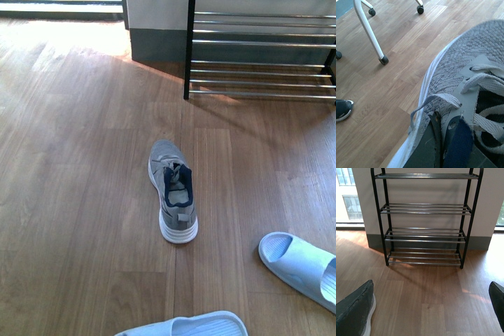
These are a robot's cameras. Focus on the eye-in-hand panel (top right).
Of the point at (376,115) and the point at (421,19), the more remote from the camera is the point at (421,19).
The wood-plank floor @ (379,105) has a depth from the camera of 71.8cm.
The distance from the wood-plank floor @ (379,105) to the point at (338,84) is 36.9cm.
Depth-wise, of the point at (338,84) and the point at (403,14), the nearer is the point at (338,84).
